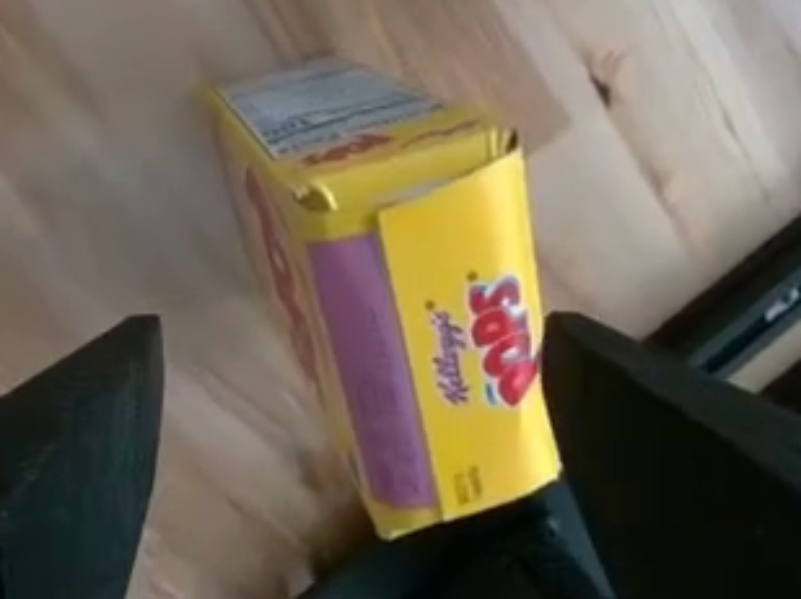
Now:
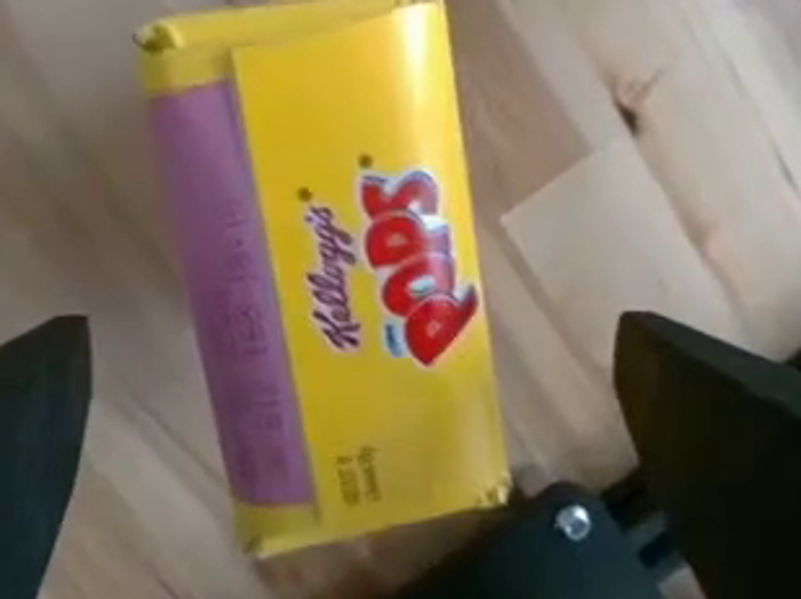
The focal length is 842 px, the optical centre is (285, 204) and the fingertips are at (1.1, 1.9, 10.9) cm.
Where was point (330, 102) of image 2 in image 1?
[446, 239]
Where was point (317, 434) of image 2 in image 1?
[440, 461]
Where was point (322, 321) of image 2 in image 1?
[443, 388]
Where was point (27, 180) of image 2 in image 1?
[91, 192]
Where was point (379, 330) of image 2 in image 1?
[481, 388]
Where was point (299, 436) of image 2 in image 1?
[427, 464]
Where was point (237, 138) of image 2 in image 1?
[381, 273]
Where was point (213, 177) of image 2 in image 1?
[363, 299]
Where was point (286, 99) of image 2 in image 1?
[416, 242]
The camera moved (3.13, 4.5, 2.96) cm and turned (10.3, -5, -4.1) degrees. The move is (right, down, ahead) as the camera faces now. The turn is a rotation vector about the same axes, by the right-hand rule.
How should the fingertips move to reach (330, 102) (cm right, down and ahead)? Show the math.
Same point in image 1: (446, 239)
Lens distortion: small
With the camera's turn undone = (446, 239) rotated by (-10.3, 5, 4.1) degrees = (520, 411)
Disparity in y = 411 − 102 = 309 px
Pixels from centre = 411 − 204 = 207 px
Depth = (focal length × move down − pixels from centre × move ahead) ÷ disparity = (842 × 4.5 − 207 × 2.96) ÷ 309 = (3789 − 612.72) ÷ 309 = 3176.28 ÷ 309 = 10.3 cm
Right of the camera = (x − centre x) × depth ÷ focal length = (330 − 285) × 10.3 ÷ 842 = 0.6 cm
Down from the camera = (y − centre y) × depth ÷ focal length = (102 − 204) × 10.3 ÷ 842 = -1.2 cm
From the fingertips = (right, down, depth) − fingertips = (0.6, -1.2, 10.3) − (1.1, 1.9, 10.9) = (-0.5, -3.1, -0.6) cm
Would the fingertips close on that exact spot? no
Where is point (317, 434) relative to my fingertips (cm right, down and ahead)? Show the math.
Same point in image 1: (440, 461)
Lens distortion: small
With the camera's turn undone = (440, 461) rotated by (-10.3, 5, 4.1) degrees = (506, 660)
Disparity in y = 660 − 434 = 226 px
Pixels from centre = 660 − 204 = 456 px
Depth = (focal length × move down − pixels from centre × move ahead) ÷ disparity = (842 × 4.5 − 456 × 2.96) ÷ 226 = (3789 − 1349.76) ÷ 226 = 2439.24 ÷ 226 = 10.8 cm
Right of the camera = (x − centre x) × depth ÷ focal length = (317 − 285) × 10.8 ÷ 842 = 0.4 cm
Down from the camera = (y − centre y) × depth ÷ focal length = (434 − 204) × 10.8 ÷ 842 = 3.0 cm
From the fingertips = (right, down, depth) − fingertips = (0.4, 3.0, 10.8) − (1.1, 1.9, 10.9) = (-0.7, 1.1, -0.1) cm
Would the fingertips close on that exact spot? maybe
